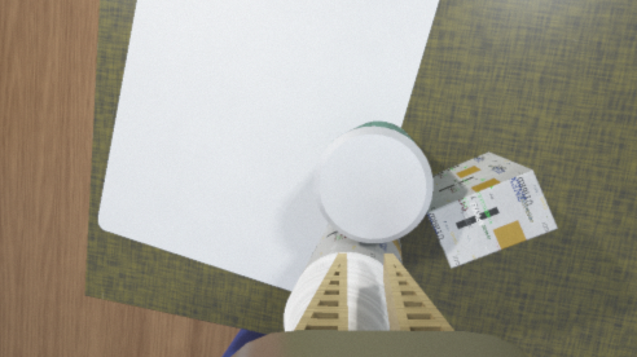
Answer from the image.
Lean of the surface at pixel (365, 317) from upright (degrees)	26 deg
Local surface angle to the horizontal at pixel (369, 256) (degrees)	90 deg
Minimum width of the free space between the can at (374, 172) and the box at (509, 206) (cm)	0.5 centimeters
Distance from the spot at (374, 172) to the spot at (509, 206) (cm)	8.5 centimeters
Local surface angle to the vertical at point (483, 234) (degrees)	90 deg
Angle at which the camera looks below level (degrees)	75 deg
